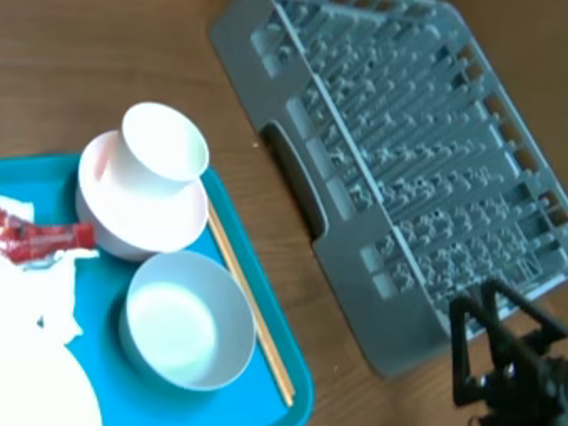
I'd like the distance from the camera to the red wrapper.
0.40 m

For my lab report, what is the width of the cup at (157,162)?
0.08 m

